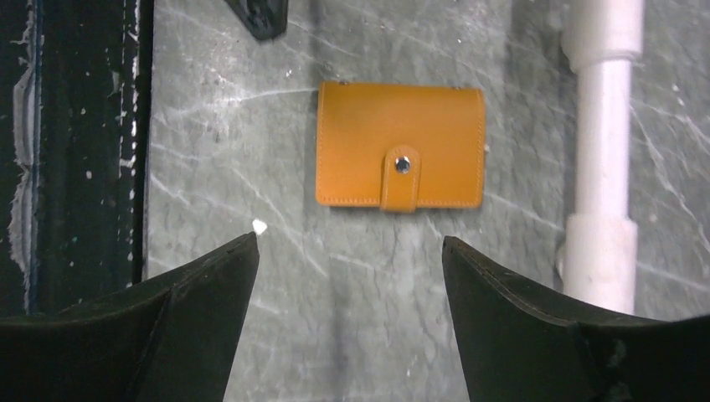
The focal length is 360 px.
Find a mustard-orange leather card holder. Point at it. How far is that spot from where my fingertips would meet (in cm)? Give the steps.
Where the fingertips would meet: at (347, 245), depth ≈ 14.9 cm
Mustard-orange leather card holder: at (400, 134), depth ≈ 22.3 cm
Forward = object depth − fingertip depth = 22.3 − 14.9 = 7.4 cm
Right of the fingertips ≈ 3.0 cm
Down from the fingertips ≈ -5.8 cm
Distance = √(forward² + right² + down²) = √(7.4² + 3.0² + (-5.8)²) = 9.9 cm
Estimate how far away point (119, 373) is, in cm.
6.6
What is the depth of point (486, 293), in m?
0.096
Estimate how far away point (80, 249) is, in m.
0.234
